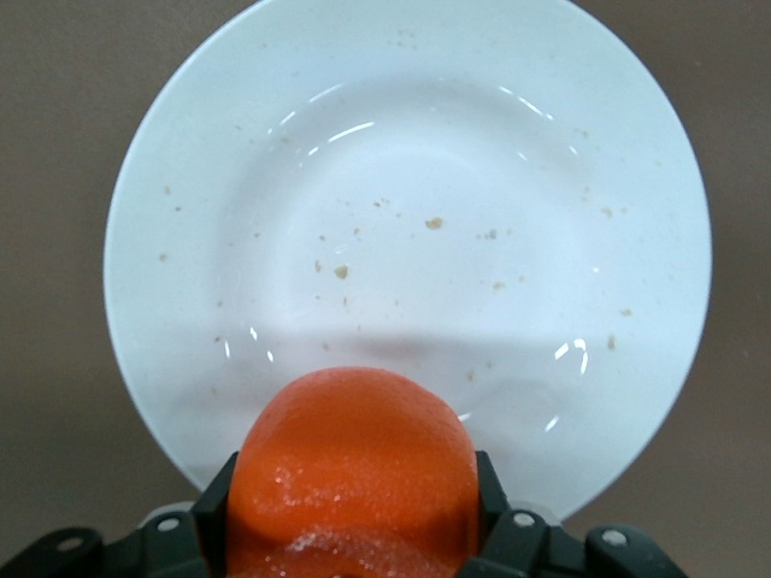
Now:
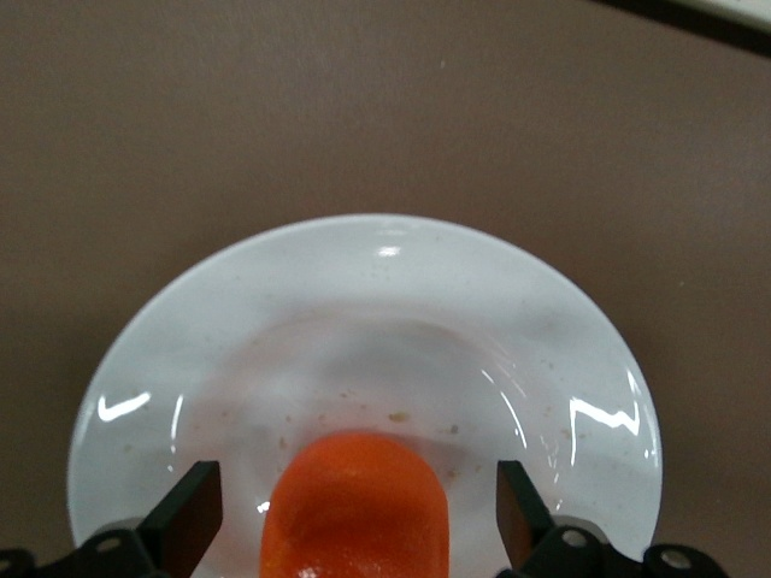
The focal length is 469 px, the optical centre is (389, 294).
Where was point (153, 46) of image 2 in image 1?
out of view
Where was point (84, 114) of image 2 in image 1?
out of view
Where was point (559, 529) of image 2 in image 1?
on the gripper
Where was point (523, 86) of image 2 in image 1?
out of view
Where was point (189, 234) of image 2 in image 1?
hidden
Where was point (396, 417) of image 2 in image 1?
[433, 223]
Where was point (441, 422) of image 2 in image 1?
[478, 226]
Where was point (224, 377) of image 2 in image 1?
[256, 184]
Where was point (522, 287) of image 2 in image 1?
[550, 36]
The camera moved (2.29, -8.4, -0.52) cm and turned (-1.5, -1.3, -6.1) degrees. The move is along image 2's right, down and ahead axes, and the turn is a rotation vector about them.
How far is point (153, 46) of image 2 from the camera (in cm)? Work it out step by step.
Match in image 1: out of view, so can't triangulate
Depth by eye ≈ 16.8 cm
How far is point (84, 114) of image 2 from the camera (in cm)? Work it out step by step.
Match in image 1: out of view, so can't triangulate
Depth by eye ≈ 17.2 cm
